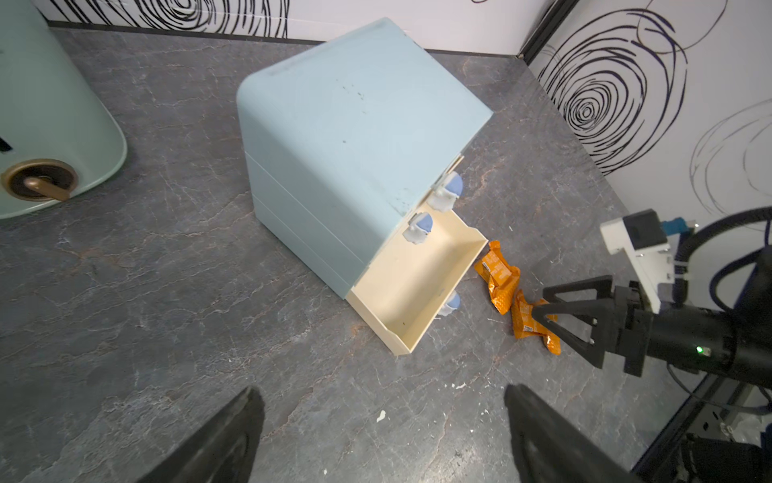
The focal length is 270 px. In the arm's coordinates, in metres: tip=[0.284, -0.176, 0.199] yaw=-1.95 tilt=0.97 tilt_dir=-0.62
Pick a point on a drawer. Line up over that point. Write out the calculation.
Drawer: pixel (408, 280)
Where the gripper would land: (314, 391)
Error right in the picture ≈ 0.102 m
Error up in the picture ≈ 0.115 m
Picture right, in the arm's axes = (cos(yaw), sin(yaw)) = (cos(-1.95), sin(-1.95)) = (-0.370, -0.929)
Picture up, in the arm's axes = (-sin(yaw), cos(yaw)) = (0.929, -0.370)
Move = error right · picture right + error up · picture up = 0.102 · (-0.370, -0.929) + 0.115 · (0.929, -0.370) = (0.069, -0.137) m
Target = tip + move = (0.284, -0.176) + (0.069, -0.137) = (0.353, -0.313) m
Length of the move = √(0.069² + (-0.137)²) = 0.153 m
Lined up to begin with (within 0.02 m)? 0.153 ≥ 0.02, so no
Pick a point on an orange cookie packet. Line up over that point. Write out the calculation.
Orange cookie packet: pixel (499, 274)
Where the gripper would land: (314, 391)
Error right in the picture ≈ 0.229 m
Error up in the picture ≈ 0.132 m
Picture right, in the arm's axes = (cos(yaw), sin(yaw)) = (cos(-1.95), sin(-1.95)) = (-0.370, -0.929)
Picture up, in the arm's axes = (-sin(yaw), cos(yaw)) = (0.929, -0.370)
Move = error right · picture right + error up · picture up = 0.229 · (-0.370, -0.929) + 0.132 · (0.929, -0.370) = (0.038, -0.262) m
Target = tip + move = (0.284, -0.176) + (0.038, -0.262) = (0.322, -0.438) m
Length of the move = √(0.038² + (-0.262)²) = 0.265 m
Lined up to begin with (within 0.02 m)? 0.265 ≥ 0.02, so no
